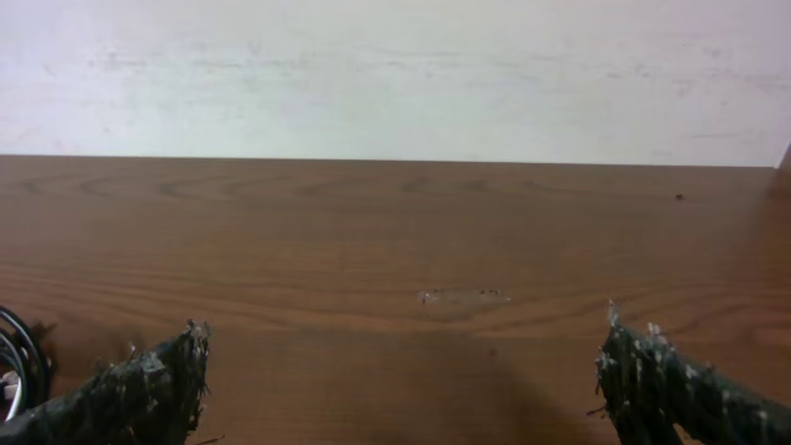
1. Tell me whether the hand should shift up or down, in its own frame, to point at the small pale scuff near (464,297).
down
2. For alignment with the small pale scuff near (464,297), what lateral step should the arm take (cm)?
6 centimeters right
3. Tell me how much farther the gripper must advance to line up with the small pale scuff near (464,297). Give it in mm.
226 millimeters
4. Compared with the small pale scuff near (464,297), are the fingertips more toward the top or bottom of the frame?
bottom
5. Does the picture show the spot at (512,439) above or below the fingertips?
below
